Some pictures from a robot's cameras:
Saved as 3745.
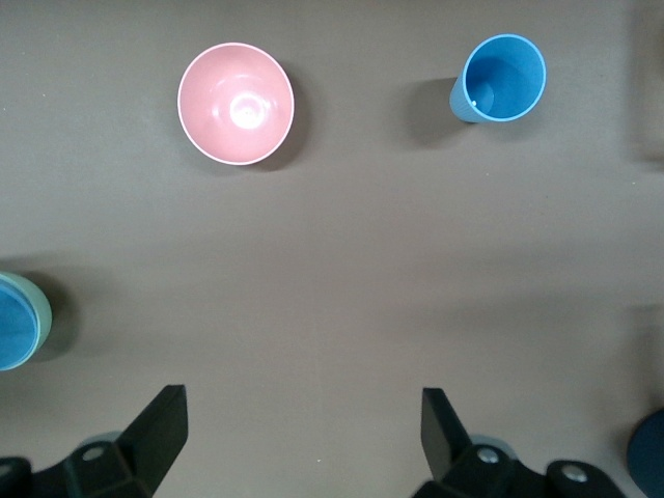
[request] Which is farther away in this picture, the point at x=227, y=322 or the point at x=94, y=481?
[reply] point at x=227, y=322
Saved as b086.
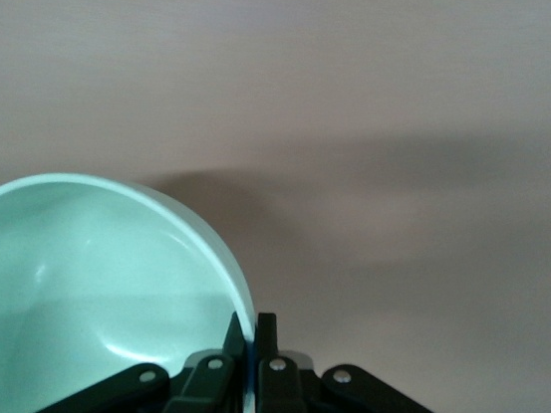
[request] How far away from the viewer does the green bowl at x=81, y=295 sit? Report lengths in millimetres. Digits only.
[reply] 185
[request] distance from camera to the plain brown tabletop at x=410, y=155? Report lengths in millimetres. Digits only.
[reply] 200
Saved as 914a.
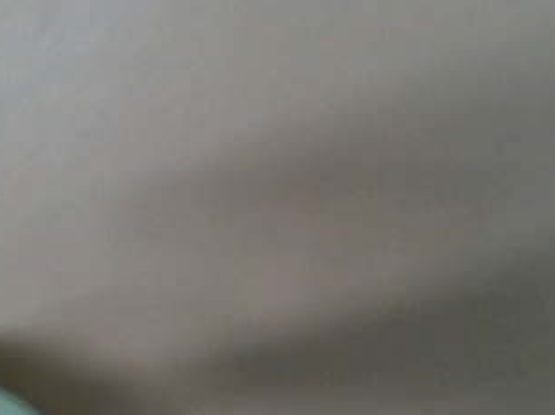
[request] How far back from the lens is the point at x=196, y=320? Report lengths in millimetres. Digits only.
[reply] 246
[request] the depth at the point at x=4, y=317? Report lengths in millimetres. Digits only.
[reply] 241
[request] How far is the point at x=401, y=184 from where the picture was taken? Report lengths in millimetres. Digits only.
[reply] 245
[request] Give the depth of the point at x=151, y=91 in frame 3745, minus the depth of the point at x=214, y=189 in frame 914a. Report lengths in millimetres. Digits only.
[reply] 270
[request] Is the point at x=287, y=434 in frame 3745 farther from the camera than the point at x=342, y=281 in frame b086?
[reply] yes
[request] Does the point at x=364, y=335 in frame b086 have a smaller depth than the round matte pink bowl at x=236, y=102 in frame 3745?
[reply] yes
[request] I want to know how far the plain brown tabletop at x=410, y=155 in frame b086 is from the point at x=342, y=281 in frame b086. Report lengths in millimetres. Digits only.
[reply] 79
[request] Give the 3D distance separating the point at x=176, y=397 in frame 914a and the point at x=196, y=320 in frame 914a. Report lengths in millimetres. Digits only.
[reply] 31
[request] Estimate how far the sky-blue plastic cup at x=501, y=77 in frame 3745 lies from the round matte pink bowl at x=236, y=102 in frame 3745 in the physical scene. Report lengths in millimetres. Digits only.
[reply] 318
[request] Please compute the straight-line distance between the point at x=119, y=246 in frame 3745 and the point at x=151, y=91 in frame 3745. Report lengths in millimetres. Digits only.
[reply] 210
